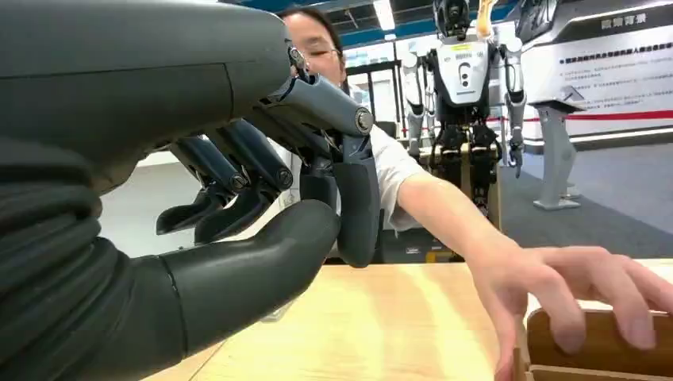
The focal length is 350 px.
> whats closer to the camera point 483,81 or point 340,267
Options: point 483,81 | point 340,267
point 340,267
> If I'm looking through this camera, how far away is point 440,271?
Options: 81.8 cm | 36.0 cm | 54.3 cm | 123.3 cm
54.3 cm
> i need the depth for point 418,111
Options: 180.3 cm | 91.8 cm
180.3 cm
